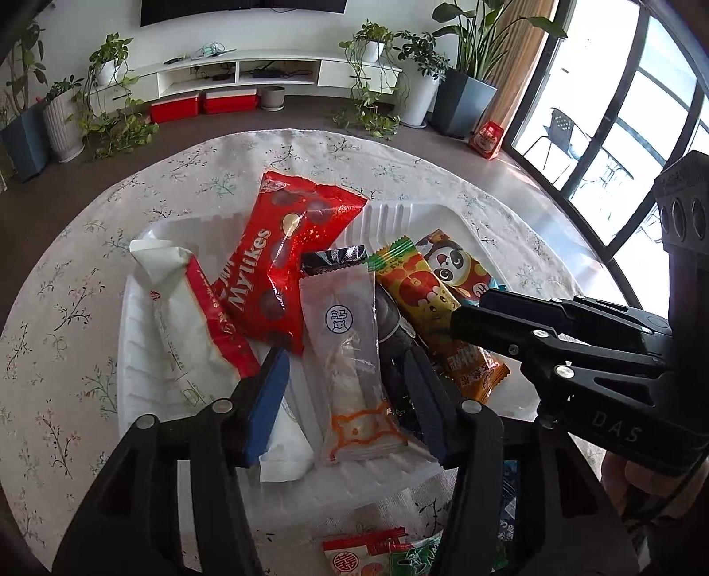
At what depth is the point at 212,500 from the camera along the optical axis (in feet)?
0.135

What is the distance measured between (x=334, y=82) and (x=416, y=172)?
1.514 metres

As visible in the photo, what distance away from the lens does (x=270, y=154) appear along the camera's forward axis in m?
0.292

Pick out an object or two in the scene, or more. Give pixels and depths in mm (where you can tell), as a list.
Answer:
- panda packet (452, 266): 186 mm
- white ribbed tray (408, 213): 234 mm
- clear packet (350, 350)

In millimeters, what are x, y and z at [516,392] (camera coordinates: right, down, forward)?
(133, 85, 172)

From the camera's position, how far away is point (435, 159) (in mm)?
1492

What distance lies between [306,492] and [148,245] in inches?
6.56

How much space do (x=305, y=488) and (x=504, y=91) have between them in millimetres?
2616

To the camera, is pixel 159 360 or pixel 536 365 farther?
pixel 159 360

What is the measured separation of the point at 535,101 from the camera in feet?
5.345

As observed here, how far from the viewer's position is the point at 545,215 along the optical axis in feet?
4.962

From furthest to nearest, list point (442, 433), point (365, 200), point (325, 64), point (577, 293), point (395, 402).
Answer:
1. point (325, 64)
2. point (577, 293)
3. point (365, 200)
4. point (395, 402)
5. point (442, 433)

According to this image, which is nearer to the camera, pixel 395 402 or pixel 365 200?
pixel 395 402

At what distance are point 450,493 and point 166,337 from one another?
0.640 ft

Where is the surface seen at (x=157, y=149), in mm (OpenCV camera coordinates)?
(-1044, -745, 1113)

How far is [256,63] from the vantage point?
129.7cm

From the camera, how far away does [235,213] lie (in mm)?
186

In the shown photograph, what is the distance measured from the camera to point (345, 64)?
4.163 ft
